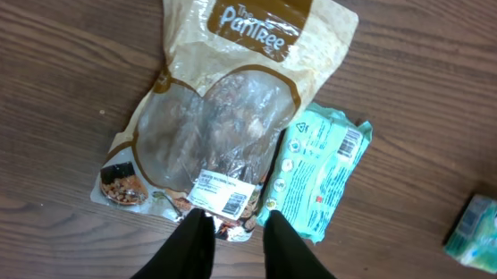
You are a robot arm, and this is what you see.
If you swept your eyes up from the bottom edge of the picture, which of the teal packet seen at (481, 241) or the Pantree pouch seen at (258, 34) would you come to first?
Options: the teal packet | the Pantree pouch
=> the teal packet
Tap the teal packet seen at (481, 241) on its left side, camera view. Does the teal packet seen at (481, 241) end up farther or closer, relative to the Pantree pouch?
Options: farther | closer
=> farther
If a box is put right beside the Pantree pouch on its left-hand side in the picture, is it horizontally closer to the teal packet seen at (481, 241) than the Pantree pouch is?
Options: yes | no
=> no
